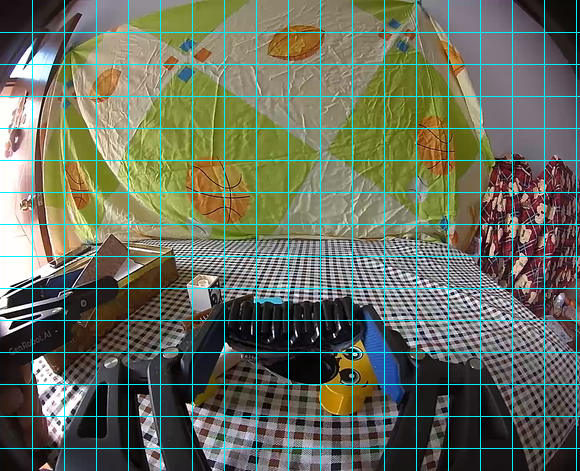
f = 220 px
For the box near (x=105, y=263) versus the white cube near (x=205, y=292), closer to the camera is the box.
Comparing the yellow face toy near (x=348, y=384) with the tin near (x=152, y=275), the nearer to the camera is the yellow face toy.
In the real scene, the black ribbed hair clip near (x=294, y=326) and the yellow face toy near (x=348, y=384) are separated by 76 millimetres, point to point.
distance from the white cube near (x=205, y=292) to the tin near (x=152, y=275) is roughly 115 millimetres
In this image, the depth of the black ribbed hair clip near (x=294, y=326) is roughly 105 millimetres.
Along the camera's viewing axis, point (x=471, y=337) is 192 millimetres out.
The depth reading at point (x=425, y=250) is 433 millimetres.
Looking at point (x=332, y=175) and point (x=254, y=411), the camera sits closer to point (x=254, y=411).
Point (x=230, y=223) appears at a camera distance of 508 millimetres.
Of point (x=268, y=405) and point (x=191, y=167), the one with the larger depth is point (x=191, y=167).
